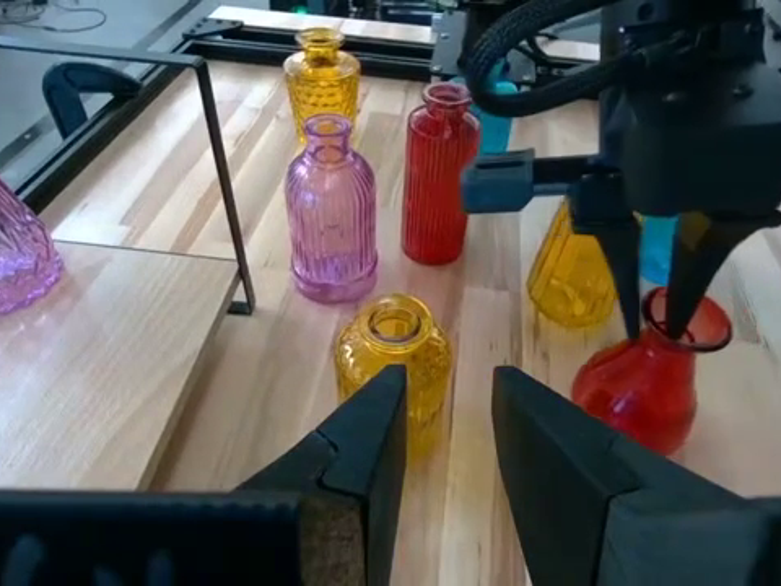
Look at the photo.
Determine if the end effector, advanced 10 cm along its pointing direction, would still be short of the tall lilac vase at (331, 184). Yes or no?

Yes

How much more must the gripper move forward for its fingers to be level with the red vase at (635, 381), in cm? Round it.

Around 15 cm

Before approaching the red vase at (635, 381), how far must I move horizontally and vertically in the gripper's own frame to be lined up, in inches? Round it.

Right by 4 in, then down by 3 in

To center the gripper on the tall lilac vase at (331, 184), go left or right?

Left

